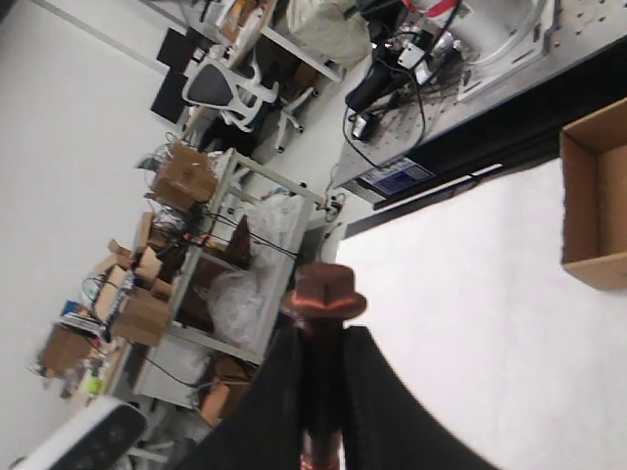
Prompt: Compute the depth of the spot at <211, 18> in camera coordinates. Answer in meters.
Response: 4.285 m

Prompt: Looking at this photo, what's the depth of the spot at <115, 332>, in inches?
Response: 85.0 in

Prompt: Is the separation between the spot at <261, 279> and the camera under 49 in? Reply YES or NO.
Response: NO

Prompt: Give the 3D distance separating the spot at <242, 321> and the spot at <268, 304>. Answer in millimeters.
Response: 170 mm

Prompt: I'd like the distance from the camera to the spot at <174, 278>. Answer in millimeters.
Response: 2477 mm

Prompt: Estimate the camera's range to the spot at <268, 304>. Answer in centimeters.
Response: 265.7 cm

